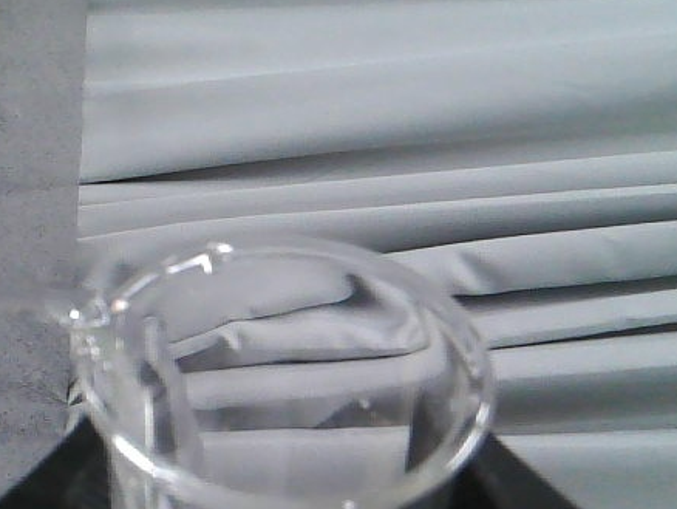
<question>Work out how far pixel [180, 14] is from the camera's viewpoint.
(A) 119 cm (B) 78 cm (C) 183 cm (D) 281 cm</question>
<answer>B</answer>
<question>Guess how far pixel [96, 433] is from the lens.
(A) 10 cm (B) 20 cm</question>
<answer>A</answer>
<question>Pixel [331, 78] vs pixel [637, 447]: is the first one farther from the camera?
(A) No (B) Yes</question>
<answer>B</answer>
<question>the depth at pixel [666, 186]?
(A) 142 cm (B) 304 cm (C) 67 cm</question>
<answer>C</answer>
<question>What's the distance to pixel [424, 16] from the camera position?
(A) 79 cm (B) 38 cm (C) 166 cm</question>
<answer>A</answer>
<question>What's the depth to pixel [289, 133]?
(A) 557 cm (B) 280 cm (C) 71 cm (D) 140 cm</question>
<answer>C</answer>
